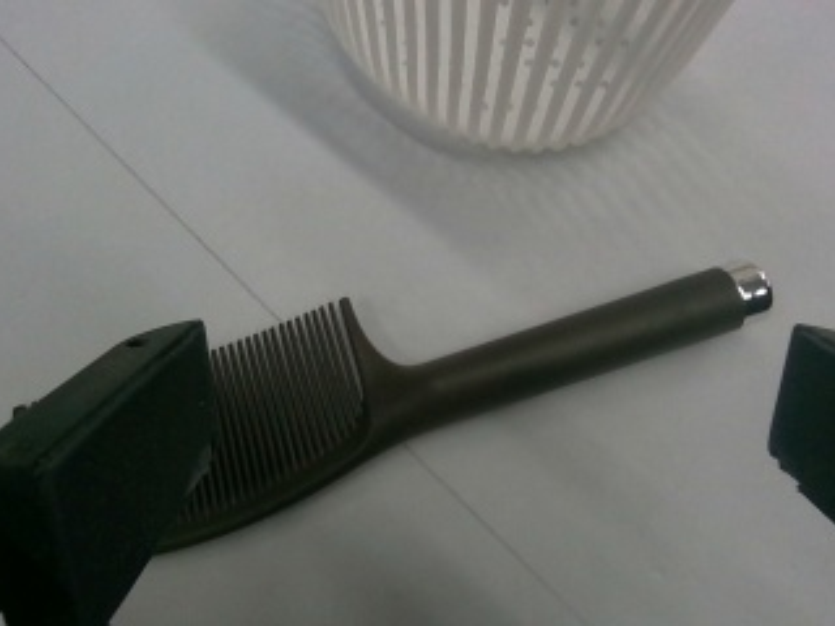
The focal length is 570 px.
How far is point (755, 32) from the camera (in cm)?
19.5
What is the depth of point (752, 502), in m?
0.16
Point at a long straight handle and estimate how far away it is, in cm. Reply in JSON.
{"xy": [700, 306], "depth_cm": 15.5}
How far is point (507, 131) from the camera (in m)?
0.17
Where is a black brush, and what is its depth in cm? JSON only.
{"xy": [322, 402], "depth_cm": 16.0}
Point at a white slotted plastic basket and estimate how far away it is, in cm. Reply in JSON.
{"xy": [528, 71], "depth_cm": 13.8}
